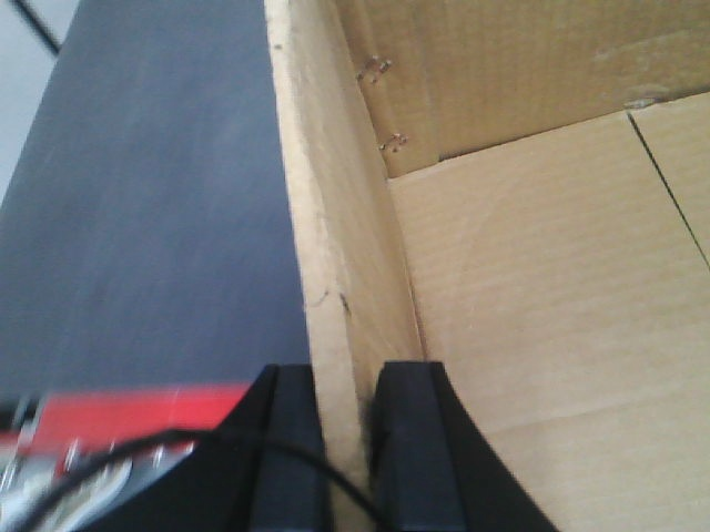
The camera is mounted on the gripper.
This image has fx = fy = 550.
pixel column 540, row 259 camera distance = 30 centimetres
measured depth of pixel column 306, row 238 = 10 centimetres
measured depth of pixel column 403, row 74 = 28 centimetres
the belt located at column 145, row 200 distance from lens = 64 centimetres
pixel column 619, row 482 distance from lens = 25 centimetres
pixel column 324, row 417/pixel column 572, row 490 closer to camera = pixel column 324, row 417
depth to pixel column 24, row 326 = 59 centimetres
